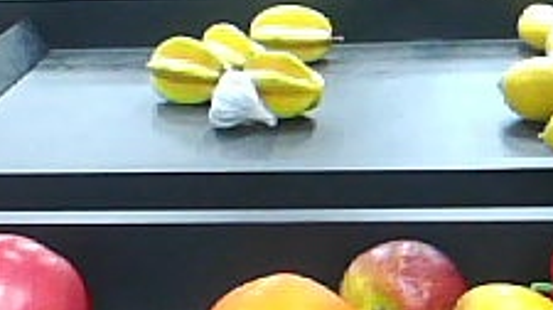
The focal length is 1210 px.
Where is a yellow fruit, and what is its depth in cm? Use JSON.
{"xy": [183, 62], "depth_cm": 132.4}
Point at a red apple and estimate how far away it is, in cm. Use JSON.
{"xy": [6, 306], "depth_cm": 70.8}
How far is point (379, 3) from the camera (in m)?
1.540
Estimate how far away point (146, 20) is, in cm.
159.3
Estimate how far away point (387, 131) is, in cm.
121.5
